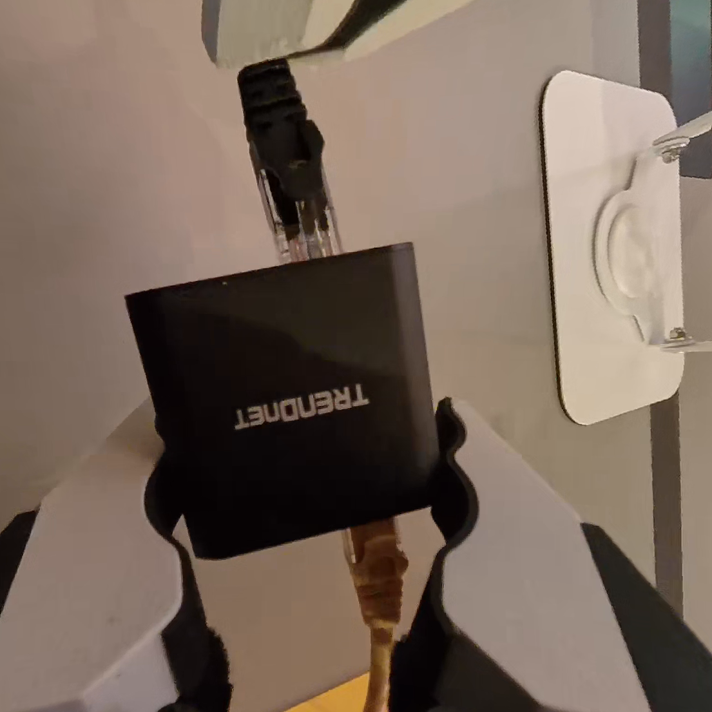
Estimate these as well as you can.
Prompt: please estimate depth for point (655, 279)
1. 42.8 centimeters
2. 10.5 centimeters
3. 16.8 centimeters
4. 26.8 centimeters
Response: 1

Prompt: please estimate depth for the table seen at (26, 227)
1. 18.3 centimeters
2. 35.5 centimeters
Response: 1

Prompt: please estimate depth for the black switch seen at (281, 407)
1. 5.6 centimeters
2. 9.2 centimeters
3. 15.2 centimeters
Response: 2

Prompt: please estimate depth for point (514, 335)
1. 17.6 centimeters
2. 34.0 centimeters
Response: 2

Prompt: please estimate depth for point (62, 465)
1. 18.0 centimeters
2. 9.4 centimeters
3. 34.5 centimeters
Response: 1

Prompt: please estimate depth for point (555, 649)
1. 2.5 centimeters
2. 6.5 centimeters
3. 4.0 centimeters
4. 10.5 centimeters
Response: 2

